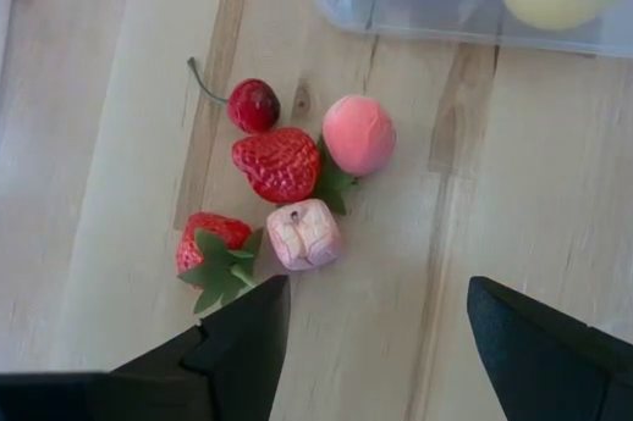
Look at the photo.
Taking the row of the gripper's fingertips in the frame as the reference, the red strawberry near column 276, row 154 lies above it.
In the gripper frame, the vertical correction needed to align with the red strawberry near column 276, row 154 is 2.9 cm up.
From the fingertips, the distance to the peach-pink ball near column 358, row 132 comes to 7.1 cm.
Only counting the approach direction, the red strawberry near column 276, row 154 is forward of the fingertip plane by 5.4 cm.
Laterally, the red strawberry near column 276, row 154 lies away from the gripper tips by 3.6 cm to the left.
